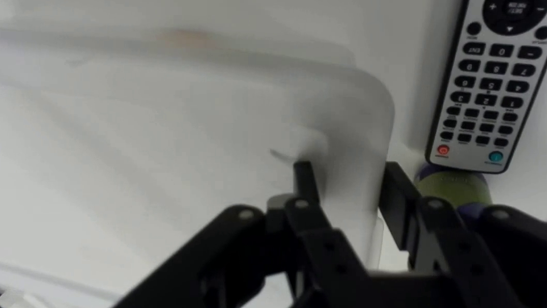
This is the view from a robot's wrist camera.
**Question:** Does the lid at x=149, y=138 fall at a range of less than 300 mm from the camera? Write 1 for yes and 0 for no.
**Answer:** 1

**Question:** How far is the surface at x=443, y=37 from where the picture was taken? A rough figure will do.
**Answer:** Close to 227 mm.

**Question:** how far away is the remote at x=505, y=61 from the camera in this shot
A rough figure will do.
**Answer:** Roughly 212 mm.

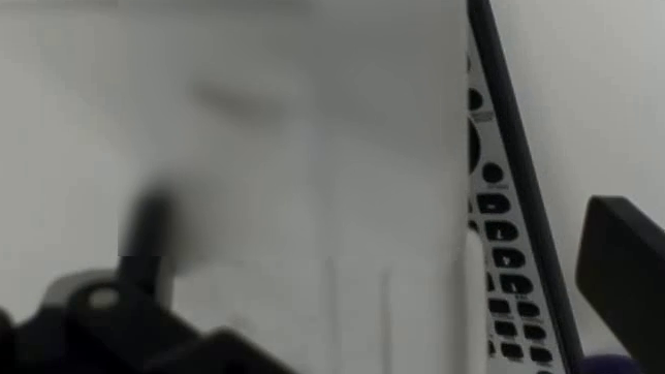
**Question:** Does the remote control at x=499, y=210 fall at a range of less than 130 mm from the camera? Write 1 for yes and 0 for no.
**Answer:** 0

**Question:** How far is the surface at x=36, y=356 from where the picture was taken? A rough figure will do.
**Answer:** Close to 108 mm.

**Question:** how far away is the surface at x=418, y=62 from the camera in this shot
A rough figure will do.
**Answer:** Roughly 132 mm.

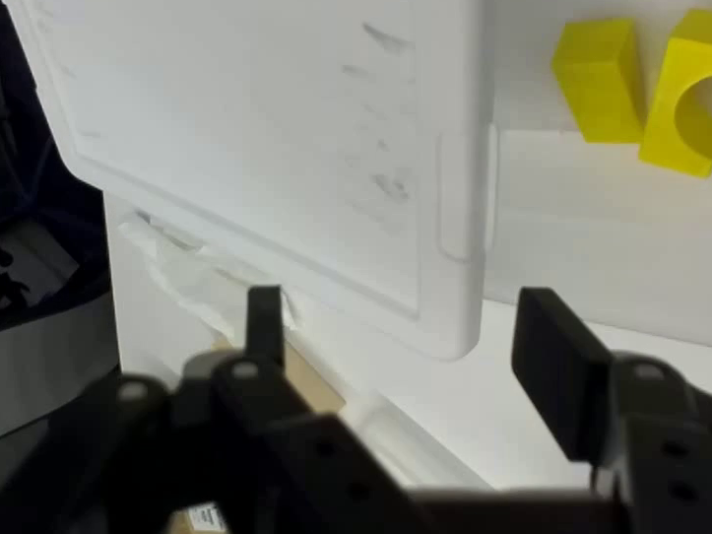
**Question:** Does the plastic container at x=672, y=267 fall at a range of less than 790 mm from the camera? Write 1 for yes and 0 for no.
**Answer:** 1

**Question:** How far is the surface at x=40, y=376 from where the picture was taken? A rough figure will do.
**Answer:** Close to 1218 mm.

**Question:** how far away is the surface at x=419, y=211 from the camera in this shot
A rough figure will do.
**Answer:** Roughly 328 mm.

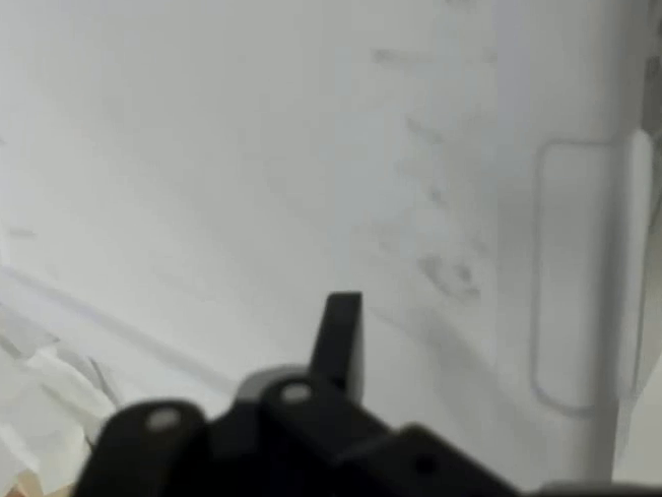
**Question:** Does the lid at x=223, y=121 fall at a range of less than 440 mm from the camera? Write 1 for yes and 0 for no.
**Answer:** 1

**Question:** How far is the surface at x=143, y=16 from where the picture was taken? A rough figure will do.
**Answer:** Close to 243 mm.

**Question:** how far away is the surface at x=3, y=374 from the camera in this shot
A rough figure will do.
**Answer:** Roughly 668 mm.

